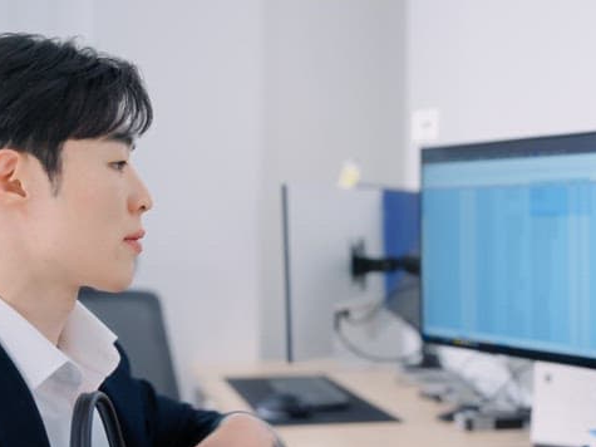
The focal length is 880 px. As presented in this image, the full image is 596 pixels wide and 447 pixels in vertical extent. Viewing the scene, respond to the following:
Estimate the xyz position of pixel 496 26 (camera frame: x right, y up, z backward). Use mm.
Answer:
(492, 487, -2176)

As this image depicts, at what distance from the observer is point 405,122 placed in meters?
2.95

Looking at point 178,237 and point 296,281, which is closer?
point 296,281

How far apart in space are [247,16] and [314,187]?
710 millimetres

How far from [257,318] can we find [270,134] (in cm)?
60

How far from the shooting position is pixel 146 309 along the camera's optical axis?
217 cm

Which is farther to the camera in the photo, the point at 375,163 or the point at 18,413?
the point at 375,163

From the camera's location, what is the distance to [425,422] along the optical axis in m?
1.70

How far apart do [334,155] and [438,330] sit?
1.30 metres

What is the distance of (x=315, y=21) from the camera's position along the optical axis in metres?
2.91

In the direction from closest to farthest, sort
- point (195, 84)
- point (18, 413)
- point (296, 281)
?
1. point (18, 413)
2. point (296, 281)
3. point (195, 84)

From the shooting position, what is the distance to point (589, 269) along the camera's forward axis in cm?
140

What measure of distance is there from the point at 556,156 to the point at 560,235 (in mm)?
131

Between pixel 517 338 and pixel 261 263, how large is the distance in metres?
1.39

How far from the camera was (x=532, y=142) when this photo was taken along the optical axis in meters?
1.49

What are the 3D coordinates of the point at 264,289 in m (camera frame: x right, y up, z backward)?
(-0.11, -0.21, -2.81)

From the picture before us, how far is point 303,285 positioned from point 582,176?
904 millimetres

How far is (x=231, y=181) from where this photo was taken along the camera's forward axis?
260cm

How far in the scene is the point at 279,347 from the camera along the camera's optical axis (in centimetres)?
277

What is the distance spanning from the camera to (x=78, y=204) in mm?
986

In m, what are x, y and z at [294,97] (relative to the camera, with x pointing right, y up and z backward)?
(-0.01, 0.41, -2.89)

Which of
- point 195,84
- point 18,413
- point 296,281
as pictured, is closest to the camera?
point 18,413

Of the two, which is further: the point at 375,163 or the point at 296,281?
the point at 375,163
